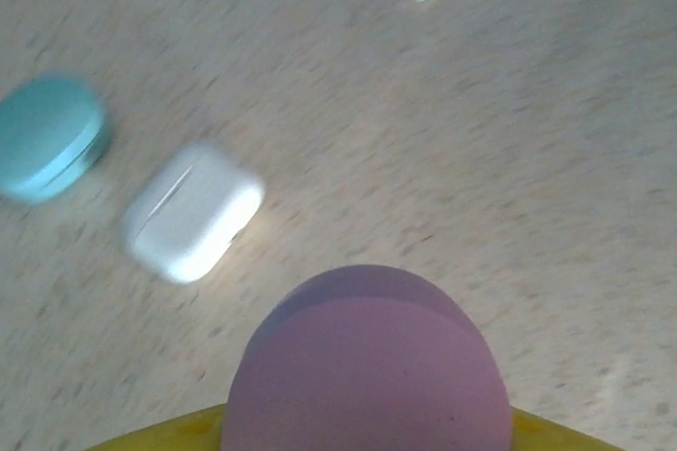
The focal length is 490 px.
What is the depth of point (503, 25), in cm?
26.4
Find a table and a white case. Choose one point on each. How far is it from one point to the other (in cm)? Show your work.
Table: pixel (600, 203), depth ~ 23.8 cm
White case: pixel (192, 211), depth ~ 20.7 cm
Difference across the image ~ 18.9 cm
Depth difference = 23.8 - 20.7 = 3.1 cm
Straight-line distance = sqrt(difference across the image**2 + depth difference**2) = sqrt(18.9**2 + 3.1**2) = 19.2 cm
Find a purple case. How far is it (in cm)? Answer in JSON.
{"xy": [367, 379], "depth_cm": 6.6}
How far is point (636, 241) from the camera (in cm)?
23.3
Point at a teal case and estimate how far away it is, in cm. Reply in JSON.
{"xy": [38, 135], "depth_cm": 20.9}
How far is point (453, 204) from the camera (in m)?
0.235
